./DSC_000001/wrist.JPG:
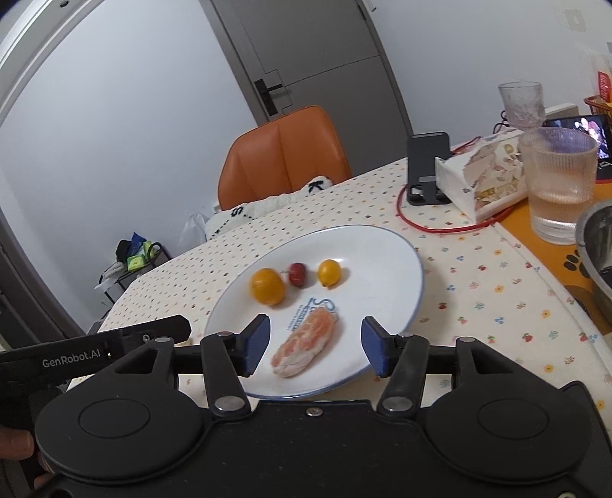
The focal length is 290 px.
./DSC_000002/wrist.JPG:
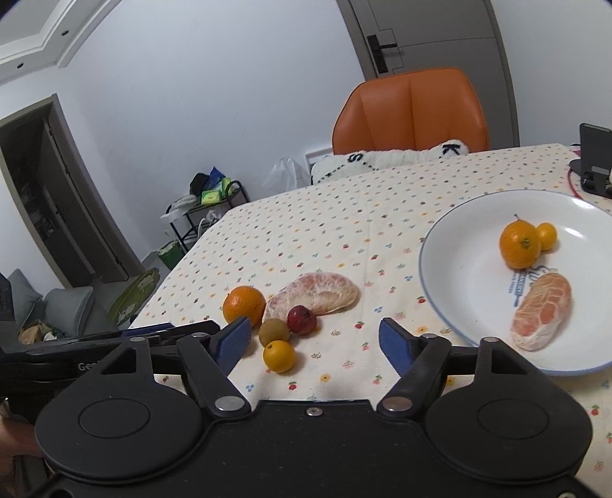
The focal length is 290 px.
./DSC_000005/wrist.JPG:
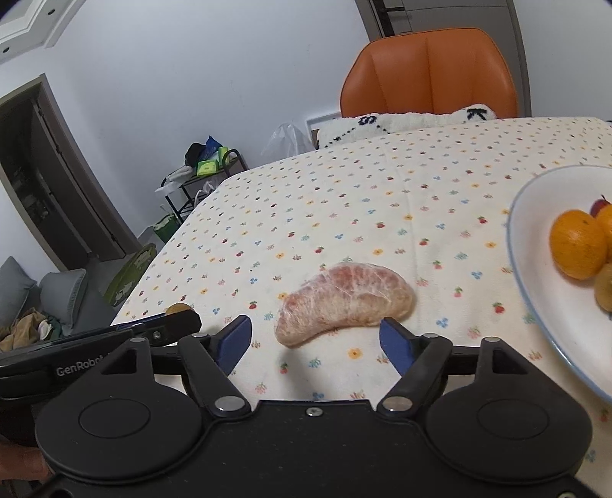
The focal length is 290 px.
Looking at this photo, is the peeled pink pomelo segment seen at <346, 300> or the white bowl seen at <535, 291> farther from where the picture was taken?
The peeled pink pomelo segment
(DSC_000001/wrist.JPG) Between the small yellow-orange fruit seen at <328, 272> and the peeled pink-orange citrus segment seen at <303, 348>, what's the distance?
About 9.2 centimetres
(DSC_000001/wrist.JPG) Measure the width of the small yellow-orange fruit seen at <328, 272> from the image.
About 2.6 centimetres
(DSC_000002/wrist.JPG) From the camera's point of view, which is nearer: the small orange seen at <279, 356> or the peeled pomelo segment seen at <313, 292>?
The small orange
